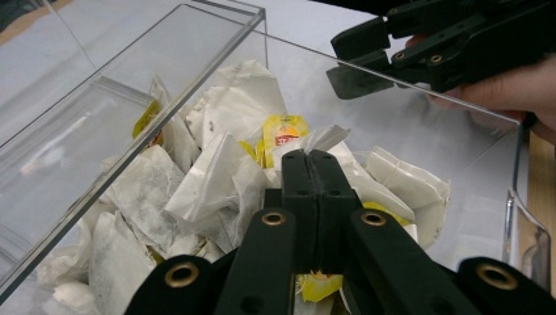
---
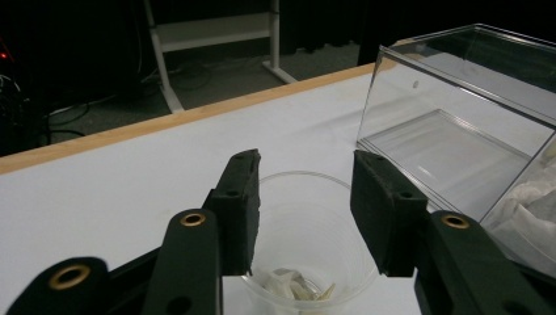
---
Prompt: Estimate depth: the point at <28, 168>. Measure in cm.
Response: 28.3

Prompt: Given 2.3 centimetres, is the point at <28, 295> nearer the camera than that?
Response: No.

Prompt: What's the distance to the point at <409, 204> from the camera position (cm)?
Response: 7.1

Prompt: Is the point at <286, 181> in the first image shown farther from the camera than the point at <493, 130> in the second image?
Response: No.

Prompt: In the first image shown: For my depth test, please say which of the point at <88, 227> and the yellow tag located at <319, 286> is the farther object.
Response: point at <88, 227>

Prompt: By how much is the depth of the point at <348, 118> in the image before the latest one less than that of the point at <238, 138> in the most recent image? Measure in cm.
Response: 8.8

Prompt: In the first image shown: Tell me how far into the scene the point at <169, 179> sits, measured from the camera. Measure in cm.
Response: 13.3

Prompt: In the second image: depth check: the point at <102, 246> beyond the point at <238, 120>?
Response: No.

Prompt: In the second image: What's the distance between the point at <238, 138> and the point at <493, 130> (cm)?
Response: 23.7

